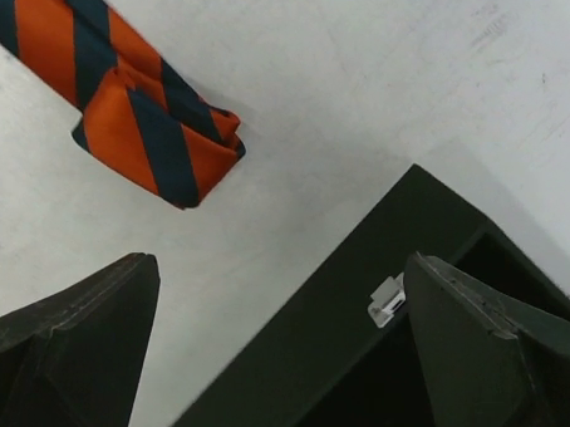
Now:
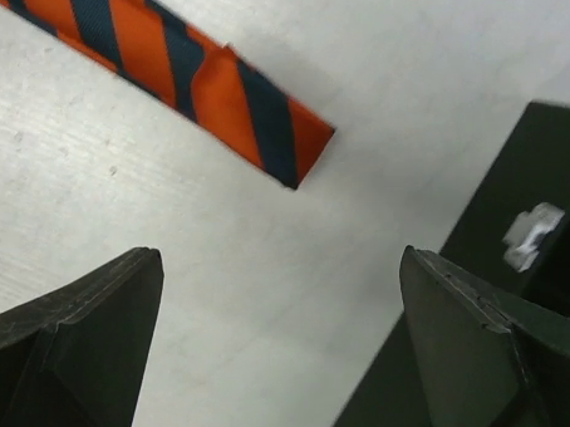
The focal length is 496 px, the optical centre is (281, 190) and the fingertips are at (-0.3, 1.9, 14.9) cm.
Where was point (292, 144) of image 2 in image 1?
[190, 170]
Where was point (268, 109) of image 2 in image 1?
[163, 141]
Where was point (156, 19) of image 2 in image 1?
[68, 14]
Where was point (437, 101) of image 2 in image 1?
[338, 148]
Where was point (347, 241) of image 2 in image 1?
[226, 260]
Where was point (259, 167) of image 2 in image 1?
[151, 191]
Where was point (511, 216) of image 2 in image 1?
[381, 275]
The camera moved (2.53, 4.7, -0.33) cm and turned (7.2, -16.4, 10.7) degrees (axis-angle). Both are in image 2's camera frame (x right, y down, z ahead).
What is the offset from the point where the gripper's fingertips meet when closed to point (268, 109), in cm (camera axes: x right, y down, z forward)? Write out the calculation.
Match in image 1: (163, 141)
Lens distortion: small
Corrected for the turn = (163, 141) rotated by (-7.2, 16.4, -10.7) degrees = (306, 213)
Parallax in y = 213 − 109 = 104 px
Pixels from centre = 213 − 190 = 23 px
Depth = (focal length × move down − pixels from centre × move ahead) ÷ parallax = (496 × 4.7 − 23 × (-0.33)) ÷ 104 = (2331.2 − (-7.59)) ÷ 104 = 2338.79 ÷ 104 = 22.5 cm
Right of the camera = (x − centre x) × depth ÷ focal length = (268 − 281) × 22.5 ÷ 496 = -0.6 cm
Down from the camera = (y − centre y) × depth ÷ focal length = (109 − 190) × 22.5 ÷ 496 = -3.7 cm
From the fingertips = (right, down, depth) − fingertips = (-0.6, -3.7, 22.5) − (-0.3, 1.9, 14.9) = (-0.3, -5.6, 7.6) cm
If I closed now, would that point be between the fingertips? no
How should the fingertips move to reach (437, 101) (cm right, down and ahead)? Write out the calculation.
Match in image 1: (338, 148)
Lens distortion: small
Corrected for the turn = (338, 148) rotated by (-7.2, 16.4, -10.7) degrees = (486, 185)
Parallax in y = 185 − 101 = 84 px
Pixels from centre = 185 − 190 = -5 px
Depth = (focal length × move down − pixels from centre × move ahead) ÷ parallax = (496 × 4.7 − (-5) × (-0.33)) ÷ 84 = (2331.2 − 1.65) ÷ 84 = 2329.55 ÷ 84 = 27.7 cm
Right of the camera = (x − centre x) × depth ÷ focal length = (437 − 281) × 27.7 ÷ 496 = 8.7 cm
Down from the camera = (y − centre y) × depth ÷ focal length = (101 − 190) × 27.7 ÷ 496 = -5.0 cm
From the fingertips = (right, down, depth) − fingertips = (8.7, -5.0, 27.7) − (-0.3, 1.9, 14.9) = (9.0, -6.9, 12.8) cm
If I closed now, would that point be between the fingertips? no
